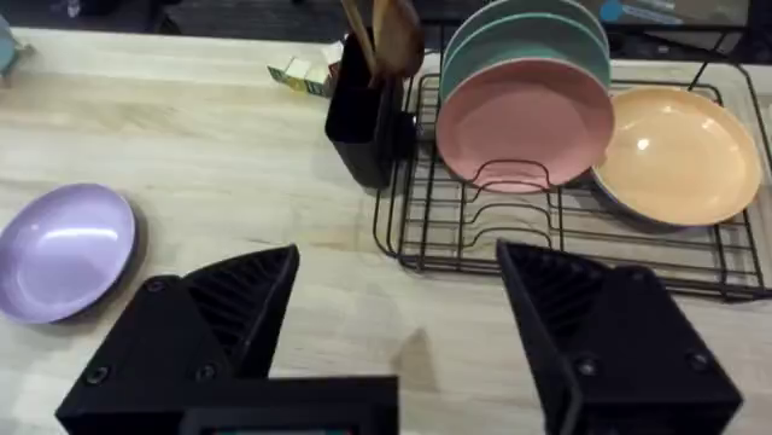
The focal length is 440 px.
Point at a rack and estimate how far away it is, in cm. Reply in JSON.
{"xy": [440, 218], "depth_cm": 51.9}
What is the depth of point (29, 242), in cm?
54.8
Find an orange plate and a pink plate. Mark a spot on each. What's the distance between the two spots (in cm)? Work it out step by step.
Orange plate: pixel (679, 169), depth ≈ 49.2 cm
Pink plate: pixel (526, 115), depth ≈ 46.0 cm
Offset across the image ≈ 18.9 cm
Depth offset = 49.2 − 46.0 = 3.2 cm
Straight-line distance = √(offset across the image² + depth offset²) = √(18.9² + 3.2²) = 19.2 cm
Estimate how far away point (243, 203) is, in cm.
55.1
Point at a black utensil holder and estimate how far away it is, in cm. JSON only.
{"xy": [360, 127], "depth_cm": 50.4}
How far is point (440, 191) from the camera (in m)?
0.535
